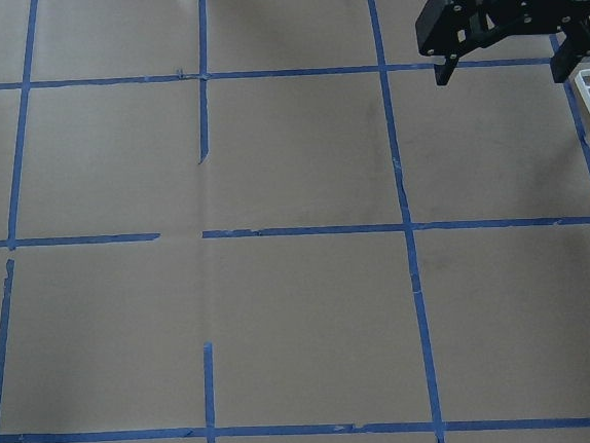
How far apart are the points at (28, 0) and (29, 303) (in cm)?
47.2
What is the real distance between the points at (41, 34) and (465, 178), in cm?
61.4
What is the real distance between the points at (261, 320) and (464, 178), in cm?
31.8
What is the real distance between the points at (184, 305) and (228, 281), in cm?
6.1
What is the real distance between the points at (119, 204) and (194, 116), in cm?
16.1
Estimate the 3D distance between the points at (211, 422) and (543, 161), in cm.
52.9
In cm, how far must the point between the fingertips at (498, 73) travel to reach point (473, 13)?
7.7
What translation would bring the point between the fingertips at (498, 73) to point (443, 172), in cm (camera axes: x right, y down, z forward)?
7.2, 4.5, 32.8
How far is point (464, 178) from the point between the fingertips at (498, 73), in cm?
34.3
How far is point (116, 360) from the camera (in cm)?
82.6
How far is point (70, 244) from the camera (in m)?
0.889
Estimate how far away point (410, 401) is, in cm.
79.1
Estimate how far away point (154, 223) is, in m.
0.898
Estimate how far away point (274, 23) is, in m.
1.012
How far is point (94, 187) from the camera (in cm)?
91.8
